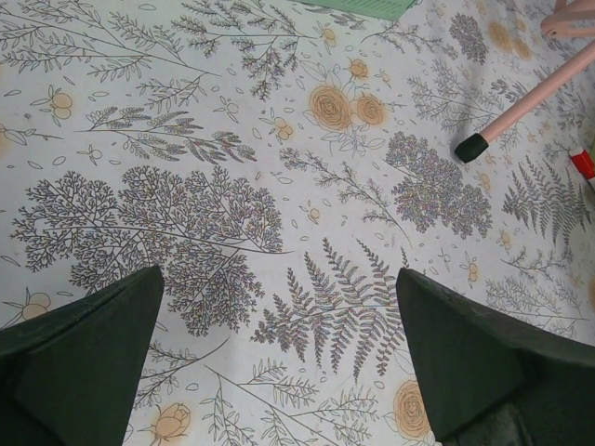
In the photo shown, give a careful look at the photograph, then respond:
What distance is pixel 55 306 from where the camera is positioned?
0.202 metres

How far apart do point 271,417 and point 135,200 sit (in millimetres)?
155

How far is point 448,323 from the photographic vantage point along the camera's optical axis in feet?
0.344

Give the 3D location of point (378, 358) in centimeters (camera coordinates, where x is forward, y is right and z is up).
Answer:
(28.8, 5.8, -9.7)

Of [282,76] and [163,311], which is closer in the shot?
[163,311]

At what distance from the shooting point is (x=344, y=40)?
1.153 feet

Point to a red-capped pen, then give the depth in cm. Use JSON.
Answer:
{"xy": [580, 163], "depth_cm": 47.9}

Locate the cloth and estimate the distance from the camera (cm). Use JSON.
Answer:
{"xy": [260, 186], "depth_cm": 27.7}

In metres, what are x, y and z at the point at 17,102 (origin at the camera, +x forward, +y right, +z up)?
(0.217, -0.157, 0.067)

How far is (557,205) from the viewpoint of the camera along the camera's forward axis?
446mm

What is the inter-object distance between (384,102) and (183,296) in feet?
0.790

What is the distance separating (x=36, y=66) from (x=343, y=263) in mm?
231

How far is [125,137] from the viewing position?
24.1cm

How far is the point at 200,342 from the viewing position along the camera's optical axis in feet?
0.761

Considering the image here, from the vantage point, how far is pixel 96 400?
0.314ft

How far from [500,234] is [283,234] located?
0.232 metres

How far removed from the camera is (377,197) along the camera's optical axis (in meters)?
0.324

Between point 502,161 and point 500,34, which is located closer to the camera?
point 502,161
